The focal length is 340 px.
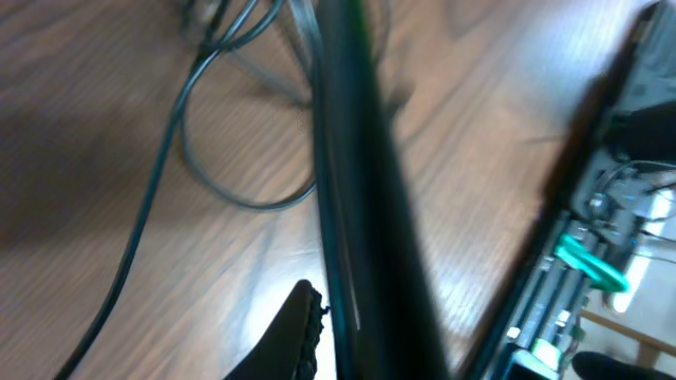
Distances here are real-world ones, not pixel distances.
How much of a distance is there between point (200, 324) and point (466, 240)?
0.723ft

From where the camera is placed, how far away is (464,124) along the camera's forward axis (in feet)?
1.02

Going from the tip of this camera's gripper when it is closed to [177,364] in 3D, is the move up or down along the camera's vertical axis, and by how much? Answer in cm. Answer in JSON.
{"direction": "down", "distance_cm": 8.2}

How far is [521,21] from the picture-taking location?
345 millimetres

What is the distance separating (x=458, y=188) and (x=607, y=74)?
0.24 metres

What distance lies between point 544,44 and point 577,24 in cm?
5.7

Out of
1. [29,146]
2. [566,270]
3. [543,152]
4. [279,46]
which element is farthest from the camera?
[543,152]

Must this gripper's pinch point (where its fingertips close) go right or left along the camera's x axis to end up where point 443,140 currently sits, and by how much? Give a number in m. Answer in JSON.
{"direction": "right", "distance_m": 0.090}

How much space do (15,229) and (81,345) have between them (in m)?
0.08

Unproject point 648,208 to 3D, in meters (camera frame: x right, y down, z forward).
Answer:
(0.287, 0.017, 0.318)

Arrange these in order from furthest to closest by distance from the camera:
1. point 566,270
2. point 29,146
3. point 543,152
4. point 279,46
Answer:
point 543,152
point 566,270
point 279,46
point 29,146

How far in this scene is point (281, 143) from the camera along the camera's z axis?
0.854 ft

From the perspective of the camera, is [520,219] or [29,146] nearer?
[29,146]

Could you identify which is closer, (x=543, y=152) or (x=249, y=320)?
(x=249, y=320)

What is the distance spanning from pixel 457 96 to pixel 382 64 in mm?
77

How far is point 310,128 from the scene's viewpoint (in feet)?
0.88

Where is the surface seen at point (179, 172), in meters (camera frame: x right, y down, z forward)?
(-0.113, -0.012, 0.237)

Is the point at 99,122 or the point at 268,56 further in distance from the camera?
the point at 268,56

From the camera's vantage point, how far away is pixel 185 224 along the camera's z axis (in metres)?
0.23

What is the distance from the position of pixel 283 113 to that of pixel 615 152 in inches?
12.18

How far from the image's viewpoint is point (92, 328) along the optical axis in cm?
21.3

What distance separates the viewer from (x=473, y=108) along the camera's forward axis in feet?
1.04

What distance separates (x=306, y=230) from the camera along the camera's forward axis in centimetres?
25.9

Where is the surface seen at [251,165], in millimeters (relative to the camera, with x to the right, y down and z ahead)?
(-66, -18, 252)

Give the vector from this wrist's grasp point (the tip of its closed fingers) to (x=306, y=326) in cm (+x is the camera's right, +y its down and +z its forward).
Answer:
(-0.6, -0.5, -2.5)

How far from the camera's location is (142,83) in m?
0.24

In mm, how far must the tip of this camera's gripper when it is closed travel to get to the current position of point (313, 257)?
164
